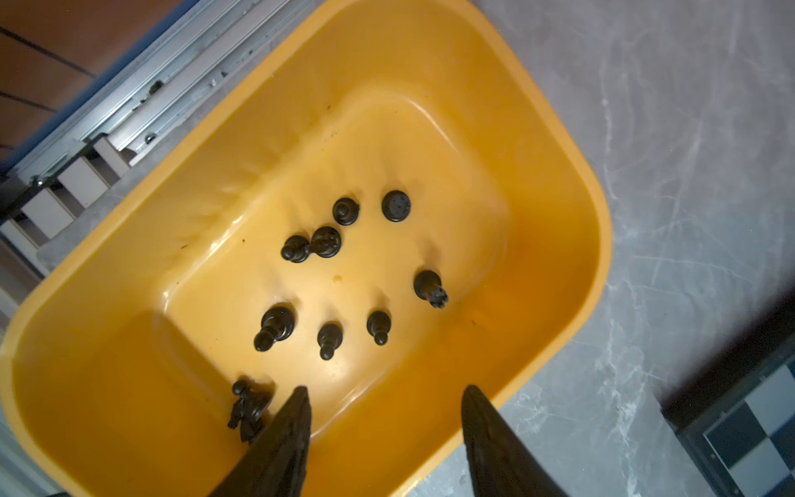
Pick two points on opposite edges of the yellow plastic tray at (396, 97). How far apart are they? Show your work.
Real size: about 16.4 cm
Opposite edges: (174, 150), (457, 444)
Size in pixels = sqrt((457 - 174)^2 + (444 - 150)^2) = 408 px
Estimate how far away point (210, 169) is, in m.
0.12
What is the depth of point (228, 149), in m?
0.12
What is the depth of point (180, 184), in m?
0.11
